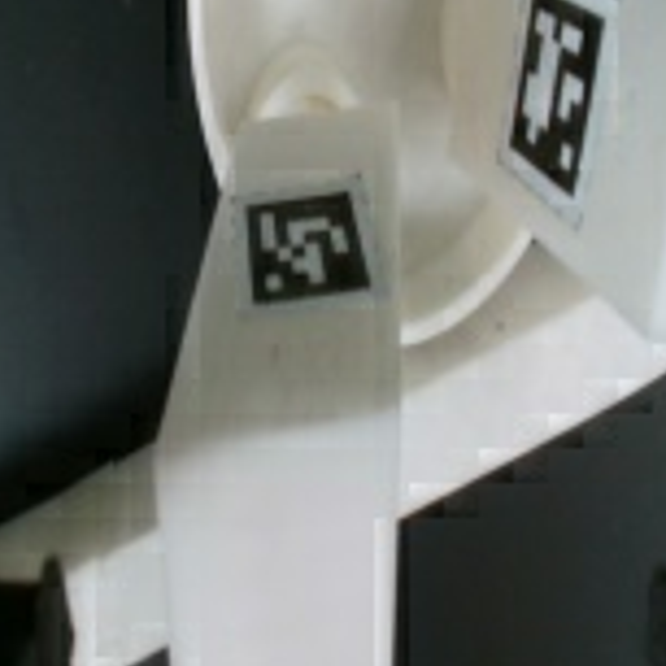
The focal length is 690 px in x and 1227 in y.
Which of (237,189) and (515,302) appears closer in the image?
(237,189)

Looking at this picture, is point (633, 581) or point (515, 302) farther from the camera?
point (633, 581)

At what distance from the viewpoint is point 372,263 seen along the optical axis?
0.387 feet

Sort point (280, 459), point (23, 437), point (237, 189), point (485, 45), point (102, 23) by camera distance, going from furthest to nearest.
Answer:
1. point (23, 437)
2. point (102, 23)
3. point (485, 45)
4. point (237, 189)
5. point (280, 459)

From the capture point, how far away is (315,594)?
0.106 m

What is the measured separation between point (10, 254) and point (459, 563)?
152 mm

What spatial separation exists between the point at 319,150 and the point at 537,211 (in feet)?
0.152

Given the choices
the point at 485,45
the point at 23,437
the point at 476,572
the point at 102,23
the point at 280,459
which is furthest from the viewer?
the point at 476,572

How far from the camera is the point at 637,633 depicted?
0.256m

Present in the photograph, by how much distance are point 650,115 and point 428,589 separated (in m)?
0.138

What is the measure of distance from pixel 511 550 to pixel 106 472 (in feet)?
0.440

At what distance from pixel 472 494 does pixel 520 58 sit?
105 millimetres

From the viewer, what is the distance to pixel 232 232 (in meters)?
0.123

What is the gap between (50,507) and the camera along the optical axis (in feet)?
0.670

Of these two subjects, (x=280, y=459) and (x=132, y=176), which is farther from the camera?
(x=132, y=176)

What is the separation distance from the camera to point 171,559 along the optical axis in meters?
0.100

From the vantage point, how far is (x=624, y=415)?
0.235 metres

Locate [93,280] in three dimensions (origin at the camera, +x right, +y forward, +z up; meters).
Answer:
(-0.069, 0.196, 0.008)

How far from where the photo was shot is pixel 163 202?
19.4 cm

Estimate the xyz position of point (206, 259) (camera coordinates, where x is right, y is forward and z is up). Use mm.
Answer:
(-22, 119, 7)

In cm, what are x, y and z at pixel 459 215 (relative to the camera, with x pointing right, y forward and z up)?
(3.6, 19.5, 1.9)

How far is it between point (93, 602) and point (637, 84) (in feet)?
0.483

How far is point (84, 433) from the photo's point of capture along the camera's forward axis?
20.5 cm
